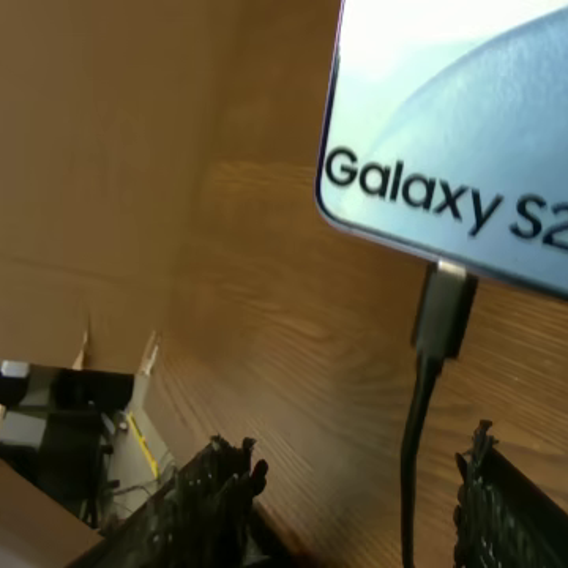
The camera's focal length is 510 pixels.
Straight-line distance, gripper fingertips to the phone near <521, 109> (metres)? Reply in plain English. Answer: Distance from the claw tips to the phone near <521, 109> is estimated at 0.075 m.
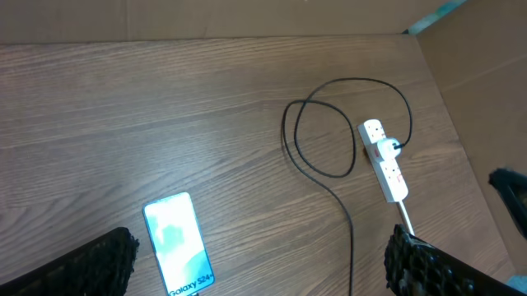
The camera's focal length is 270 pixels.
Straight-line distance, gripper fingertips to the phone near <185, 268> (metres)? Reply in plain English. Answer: Distance from the claw tips to the phone near <185, 268> is estimated at 0.393 m.
